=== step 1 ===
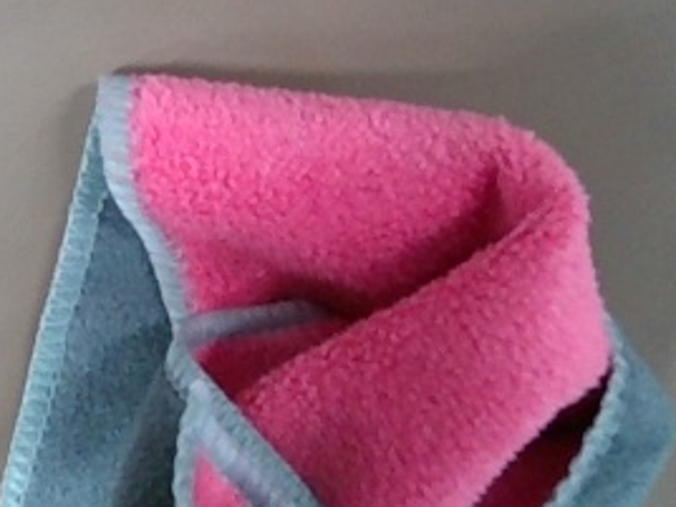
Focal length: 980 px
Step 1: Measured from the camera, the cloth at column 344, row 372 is 15.6 centimeters away.
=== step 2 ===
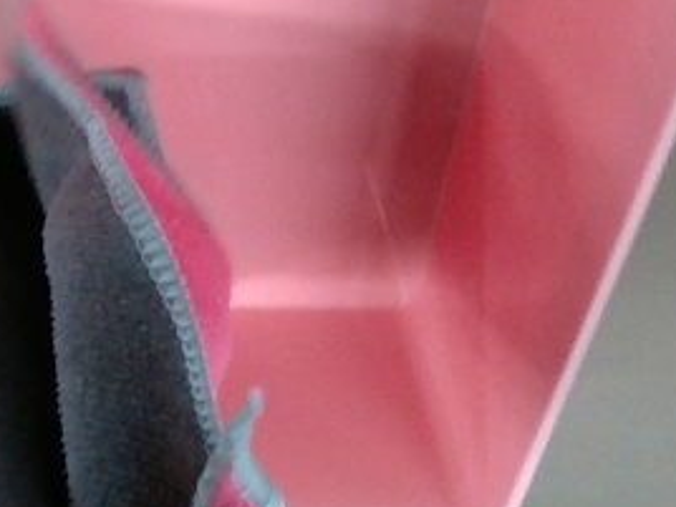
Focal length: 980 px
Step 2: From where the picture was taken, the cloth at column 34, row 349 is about 20.0 centimeters away.
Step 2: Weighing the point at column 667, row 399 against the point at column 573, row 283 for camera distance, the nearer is the point at column 573, row 283.
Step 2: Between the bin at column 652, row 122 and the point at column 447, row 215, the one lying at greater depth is the point at column 447, row 215.
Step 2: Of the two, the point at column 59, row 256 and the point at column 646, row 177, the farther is the point at column 646, row 177.
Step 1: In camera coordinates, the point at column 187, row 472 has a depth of 15.1 centimeters.
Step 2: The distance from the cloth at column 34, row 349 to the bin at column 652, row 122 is 14.0 centimeters.
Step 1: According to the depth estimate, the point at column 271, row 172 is 16.9 centimeters from the camera.
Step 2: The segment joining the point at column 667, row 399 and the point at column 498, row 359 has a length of 16.8 centimeters.
